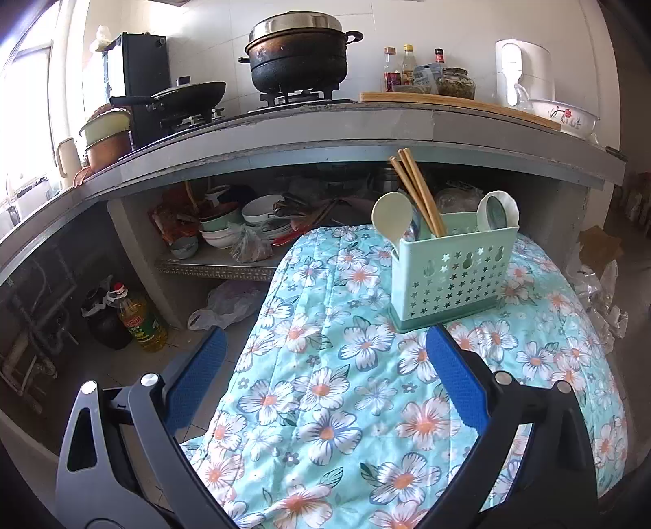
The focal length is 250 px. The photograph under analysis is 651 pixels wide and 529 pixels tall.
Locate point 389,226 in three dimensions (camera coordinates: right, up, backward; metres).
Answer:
(0.083, 0.043, -0.327)

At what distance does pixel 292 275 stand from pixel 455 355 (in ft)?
1.303

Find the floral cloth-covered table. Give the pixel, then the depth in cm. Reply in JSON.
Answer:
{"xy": [346, 387], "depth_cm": 27.3}

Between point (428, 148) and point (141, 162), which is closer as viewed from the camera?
point (428, 148)

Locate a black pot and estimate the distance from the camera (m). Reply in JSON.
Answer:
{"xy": [299, 57], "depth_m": 0.461}

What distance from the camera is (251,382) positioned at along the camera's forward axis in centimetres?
28.6

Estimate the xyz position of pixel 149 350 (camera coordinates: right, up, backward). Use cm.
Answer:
(-81.4, -42.1, -87.7)

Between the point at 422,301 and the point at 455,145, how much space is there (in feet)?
0.952

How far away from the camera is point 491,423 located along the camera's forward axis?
4.7cm

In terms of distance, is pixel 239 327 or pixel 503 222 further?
pixel 239 327

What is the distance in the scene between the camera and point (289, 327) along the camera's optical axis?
35.7cm

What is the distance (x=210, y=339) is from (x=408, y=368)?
0.874 feet

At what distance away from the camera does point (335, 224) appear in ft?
2.297

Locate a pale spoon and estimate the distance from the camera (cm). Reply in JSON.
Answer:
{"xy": [393, 214], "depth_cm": 32.1}

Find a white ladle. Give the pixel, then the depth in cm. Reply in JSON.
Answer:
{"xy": [511, 209], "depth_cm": 27.5}

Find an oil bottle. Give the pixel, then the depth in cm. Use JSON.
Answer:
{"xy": [138, 322], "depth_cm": 81.0}

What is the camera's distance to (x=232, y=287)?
3.665 feet

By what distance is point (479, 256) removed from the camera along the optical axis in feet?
0.941

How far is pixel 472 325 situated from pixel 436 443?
0.183m

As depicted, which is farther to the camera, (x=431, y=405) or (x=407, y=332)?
(x=407, y=332)

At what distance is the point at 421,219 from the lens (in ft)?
1.050

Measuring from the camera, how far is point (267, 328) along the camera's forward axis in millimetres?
364
